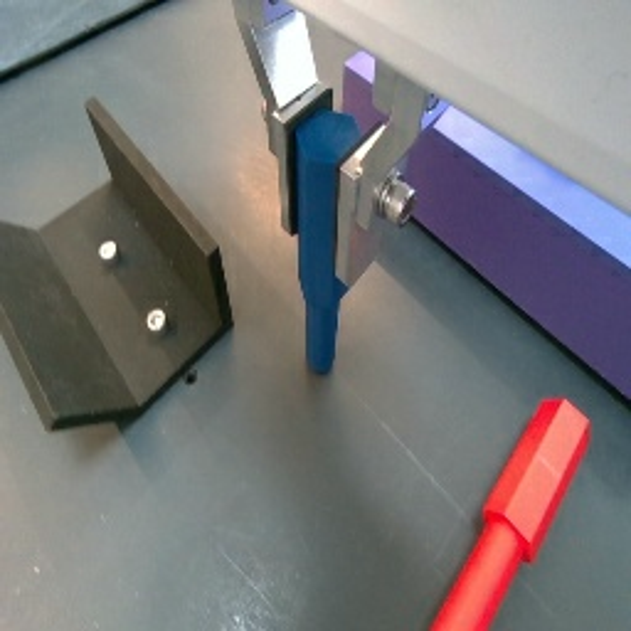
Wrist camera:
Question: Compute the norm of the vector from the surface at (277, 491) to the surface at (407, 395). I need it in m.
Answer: 0.074 m

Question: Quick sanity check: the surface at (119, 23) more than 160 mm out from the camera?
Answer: yes

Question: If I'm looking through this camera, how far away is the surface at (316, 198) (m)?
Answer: 0.131 m

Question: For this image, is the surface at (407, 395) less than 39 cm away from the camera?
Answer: yes

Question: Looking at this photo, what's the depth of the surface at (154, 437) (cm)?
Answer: 18.4 cm

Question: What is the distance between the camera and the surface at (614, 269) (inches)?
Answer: 6.6 in

